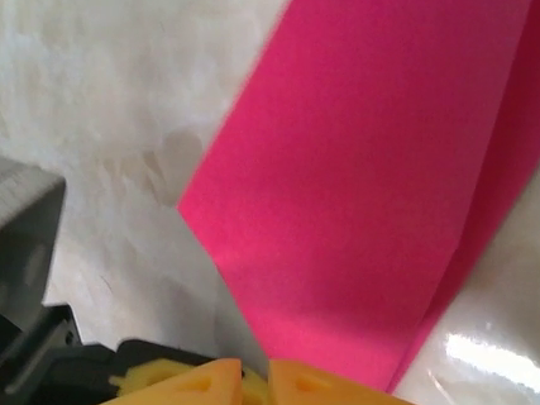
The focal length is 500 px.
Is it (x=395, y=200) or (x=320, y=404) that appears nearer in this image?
(x=320, y=404)

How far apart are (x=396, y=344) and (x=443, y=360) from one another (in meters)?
0.010

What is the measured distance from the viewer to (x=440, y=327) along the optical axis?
10.6cm

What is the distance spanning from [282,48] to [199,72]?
42 mm

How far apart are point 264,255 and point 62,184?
55 millimetres

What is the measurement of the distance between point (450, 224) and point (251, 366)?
9.0 centimetres

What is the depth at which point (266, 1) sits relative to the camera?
0.408ft

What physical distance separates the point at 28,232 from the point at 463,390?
0.318 feet

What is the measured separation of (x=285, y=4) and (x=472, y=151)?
5.9 cm

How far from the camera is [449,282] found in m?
0.101

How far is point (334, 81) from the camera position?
10.5 centimetres

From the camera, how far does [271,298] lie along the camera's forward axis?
0.139m

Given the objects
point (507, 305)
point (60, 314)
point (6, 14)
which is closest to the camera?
point (507, 305)

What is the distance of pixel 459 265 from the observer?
0.098m

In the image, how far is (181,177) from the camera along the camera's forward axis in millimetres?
168

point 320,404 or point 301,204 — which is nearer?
point 320,404

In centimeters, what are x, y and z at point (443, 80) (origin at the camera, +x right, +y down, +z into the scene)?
(3.1, -2.2, 8.9)

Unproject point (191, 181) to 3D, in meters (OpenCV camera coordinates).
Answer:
(-0.026, -0.007, 0.164)

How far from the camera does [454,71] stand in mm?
88

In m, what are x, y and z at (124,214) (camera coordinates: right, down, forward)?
(-0.061, 0.005, 0.206)

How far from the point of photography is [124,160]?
0.644 ft

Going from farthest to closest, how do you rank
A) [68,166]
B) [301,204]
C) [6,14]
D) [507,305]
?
1. [6,14]
2. [68,166]
3. [301,204]
4. [507,305]

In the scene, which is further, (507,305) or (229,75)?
(229,75)
